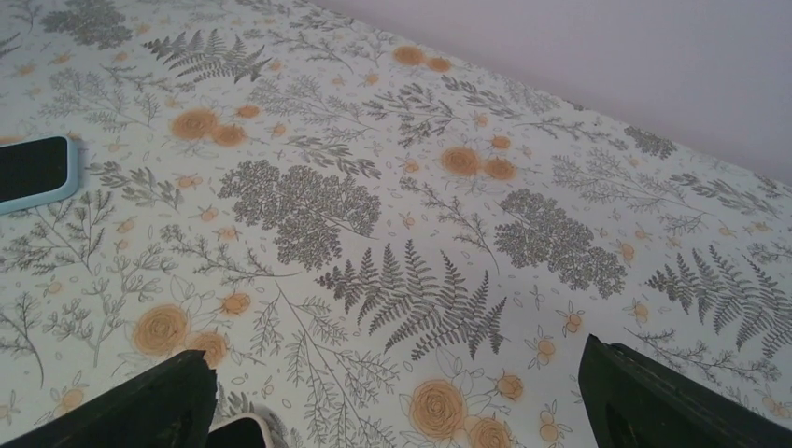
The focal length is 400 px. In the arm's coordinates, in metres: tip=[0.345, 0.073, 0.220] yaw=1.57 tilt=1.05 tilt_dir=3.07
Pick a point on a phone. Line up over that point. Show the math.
Phone: at (39, 162)
Spot straight below the gripper: below the picture
Error right in the picture ~ -0.315 m
Error up in the picture ~ 0.226 m
Picture right, in the arm's axes = (cos(yaw), sin(yaw)) = (cos(1.57), sin(1.57)) = (0.001, 1.000)
Picture up, in the arm's axes = (-sin(yaw), cos(yaw)) = (-1.000, 0.001)
Move = error right * picture right + error up * picture up = -0.315 * (0.001, 1.000) + 0.226 * (-1.000, 0.001) = (-0.226, -0.315) m
Goal = tip + move = (0.345, 0.073) + (-0.226, -0.315) = (0.119, -0.242) m
Distance to move = sqrt((-0.226)**2 + (-0.315)**2) = 0.388 m
Lined up before the move (within 0.02 m)? 0.388 >= 0.02, so no
